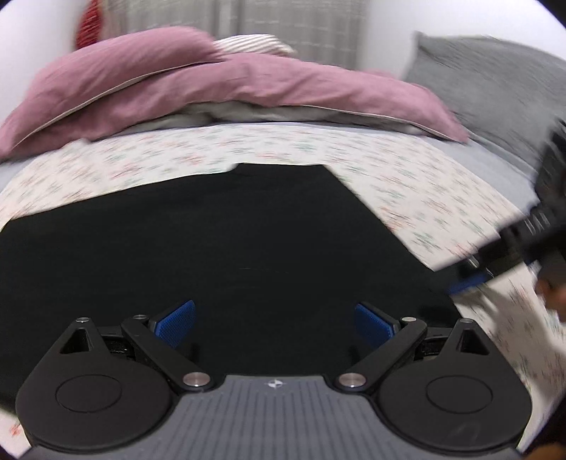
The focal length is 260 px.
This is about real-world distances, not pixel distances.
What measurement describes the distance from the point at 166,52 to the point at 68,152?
1.151ft

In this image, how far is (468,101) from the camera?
92.8 centimetres

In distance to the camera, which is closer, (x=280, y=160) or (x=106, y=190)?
(x=106, y=190)

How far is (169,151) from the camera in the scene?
457mm

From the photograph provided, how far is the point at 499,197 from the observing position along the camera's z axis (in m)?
0.464

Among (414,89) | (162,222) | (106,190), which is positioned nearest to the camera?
(162,222)

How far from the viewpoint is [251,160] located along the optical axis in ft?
1.437

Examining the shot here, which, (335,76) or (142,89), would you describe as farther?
(335,76)

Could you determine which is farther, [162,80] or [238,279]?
[162,80]

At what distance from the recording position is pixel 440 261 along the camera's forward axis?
0.850ft

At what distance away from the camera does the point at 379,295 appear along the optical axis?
0.200 metres

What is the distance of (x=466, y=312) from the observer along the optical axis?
20.1 centimetres

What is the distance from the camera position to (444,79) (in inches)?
41.52

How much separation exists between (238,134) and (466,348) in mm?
584

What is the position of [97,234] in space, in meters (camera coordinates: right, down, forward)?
(-0.189, -0.010, 0.233)

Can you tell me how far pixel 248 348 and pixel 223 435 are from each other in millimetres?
120

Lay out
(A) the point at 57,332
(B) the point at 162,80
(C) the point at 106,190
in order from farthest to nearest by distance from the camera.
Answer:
(B) the point at 162,80 > (C) the point at 106,190 > (A) the point at 57,332

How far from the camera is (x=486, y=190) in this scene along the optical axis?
479 mm

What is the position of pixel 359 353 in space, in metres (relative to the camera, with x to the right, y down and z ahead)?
(0.056, 0.072, 0.156)

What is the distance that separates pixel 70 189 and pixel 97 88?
0.351 m

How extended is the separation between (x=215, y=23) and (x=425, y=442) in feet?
8.095

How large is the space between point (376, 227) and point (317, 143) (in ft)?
1.163

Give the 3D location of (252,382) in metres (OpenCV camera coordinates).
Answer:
(-0.006, 0.035, 0.059)
